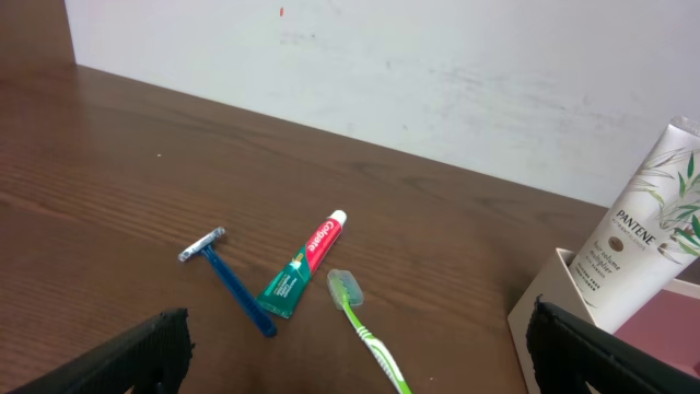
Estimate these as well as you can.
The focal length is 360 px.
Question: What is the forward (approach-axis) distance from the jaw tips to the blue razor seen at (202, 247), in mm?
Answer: 195 mm

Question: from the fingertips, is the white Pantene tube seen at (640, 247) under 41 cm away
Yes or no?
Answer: Yes

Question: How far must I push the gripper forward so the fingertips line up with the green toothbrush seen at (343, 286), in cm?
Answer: 17.9 cm

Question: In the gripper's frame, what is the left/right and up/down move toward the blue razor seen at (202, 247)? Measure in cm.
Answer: Left by 13.5 cm, down by 10.9 cm

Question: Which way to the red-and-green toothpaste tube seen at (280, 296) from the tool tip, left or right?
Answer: Left

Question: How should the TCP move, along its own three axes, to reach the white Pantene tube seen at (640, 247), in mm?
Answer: Right by 183 mm, down by 55 mm, forward by 116 mm

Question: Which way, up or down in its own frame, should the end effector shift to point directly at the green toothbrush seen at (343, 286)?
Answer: Down

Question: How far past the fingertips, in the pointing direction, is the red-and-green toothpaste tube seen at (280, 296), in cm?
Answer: 15.5 cm

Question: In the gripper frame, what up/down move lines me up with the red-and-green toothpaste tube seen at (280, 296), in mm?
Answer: Down by 129 mm

